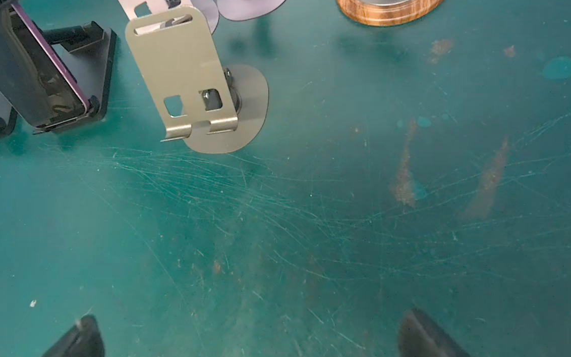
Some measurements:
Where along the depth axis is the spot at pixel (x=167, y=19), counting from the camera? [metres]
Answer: about 0.196 m
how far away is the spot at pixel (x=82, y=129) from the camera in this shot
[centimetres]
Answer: about 32.1 cm
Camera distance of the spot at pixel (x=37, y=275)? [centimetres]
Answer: about 27.6 cm
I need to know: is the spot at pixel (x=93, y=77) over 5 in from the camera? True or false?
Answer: true
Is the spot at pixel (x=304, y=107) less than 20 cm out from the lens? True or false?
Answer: false
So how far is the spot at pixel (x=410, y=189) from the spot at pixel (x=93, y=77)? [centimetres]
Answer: about 31.8 cm
